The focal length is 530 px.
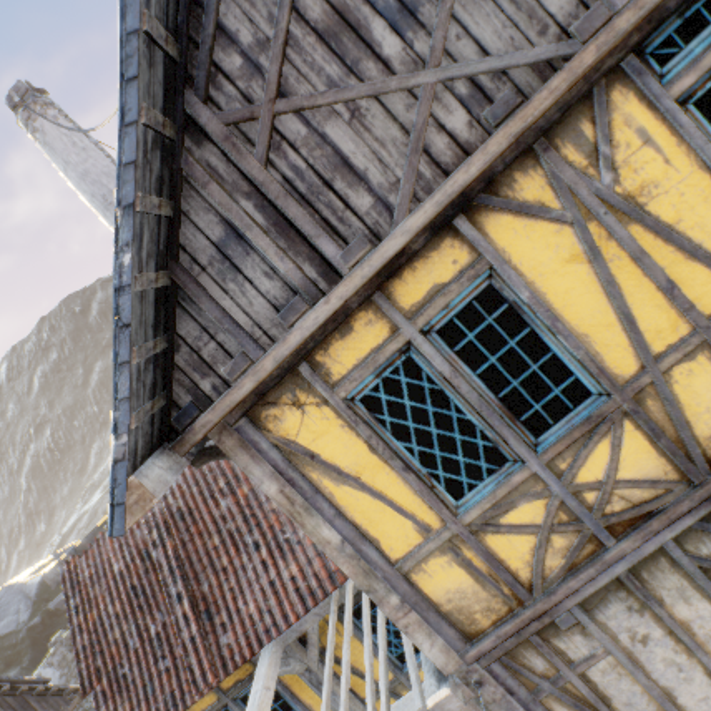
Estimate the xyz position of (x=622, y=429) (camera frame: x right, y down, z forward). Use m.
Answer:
(1.96, 0.55, 4.19)

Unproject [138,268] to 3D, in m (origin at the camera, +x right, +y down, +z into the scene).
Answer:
(-1.37, -0.55, 3.20)

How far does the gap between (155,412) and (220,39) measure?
2.61 m

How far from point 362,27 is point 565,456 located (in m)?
3.37

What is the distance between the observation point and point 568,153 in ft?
12.6

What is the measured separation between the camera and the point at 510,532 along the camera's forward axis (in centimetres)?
436

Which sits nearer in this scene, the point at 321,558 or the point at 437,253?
the point at 437,253

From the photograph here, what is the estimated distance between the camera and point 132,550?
9.49 m

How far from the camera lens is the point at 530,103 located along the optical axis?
3.49 metres

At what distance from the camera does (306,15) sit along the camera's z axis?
3.44m

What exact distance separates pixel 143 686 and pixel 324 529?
6522 mm

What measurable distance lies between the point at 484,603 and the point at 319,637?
4.54m

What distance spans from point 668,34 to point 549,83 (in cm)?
94

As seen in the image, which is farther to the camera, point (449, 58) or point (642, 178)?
point (642, 178)

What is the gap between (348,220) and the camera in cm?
369

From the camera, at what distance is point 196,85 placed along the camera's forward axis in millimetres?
3490

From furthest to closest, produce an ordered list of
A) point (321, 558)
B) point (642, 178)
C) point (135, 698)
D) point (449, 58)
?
point (135, 698) > point (321, 558) > point (642, 178) > point (449, 58)

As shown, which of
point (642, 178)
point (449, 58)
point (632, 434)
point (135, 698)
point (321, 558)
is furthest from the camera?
point (135, 698)

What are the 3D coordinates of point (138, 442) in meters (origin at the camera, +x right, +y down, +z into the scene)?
(-1.50, 0.60, 3.51)

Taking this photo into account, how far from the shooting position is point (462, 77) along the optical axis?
350 cm

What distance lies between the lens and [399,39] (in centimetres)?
347

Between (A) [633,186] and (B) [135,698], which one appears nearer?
(A) [633,186]

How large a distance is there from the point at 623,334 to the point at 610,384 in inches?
14.7
